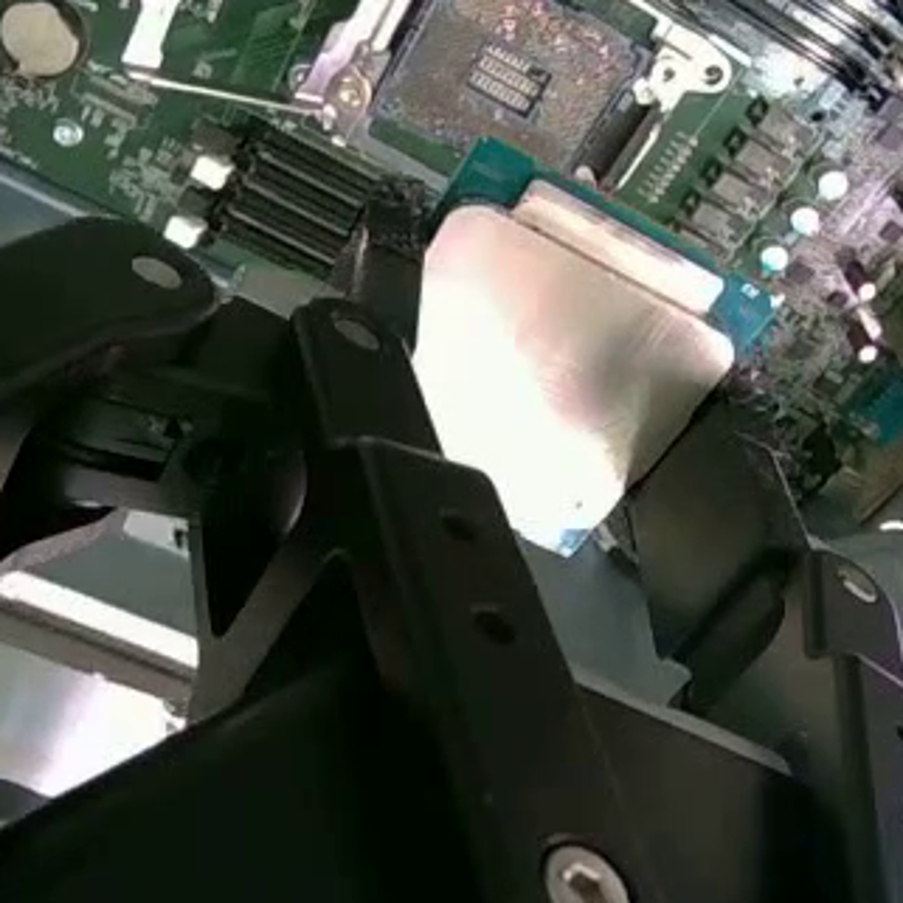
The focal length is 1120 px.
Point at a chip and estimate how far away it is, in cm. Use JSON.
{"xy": [504, 60], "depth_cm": 29.3}
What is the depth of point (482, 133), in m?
0.305
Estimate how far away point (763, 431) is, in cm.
14.6
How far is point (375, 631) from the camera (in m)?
0.079
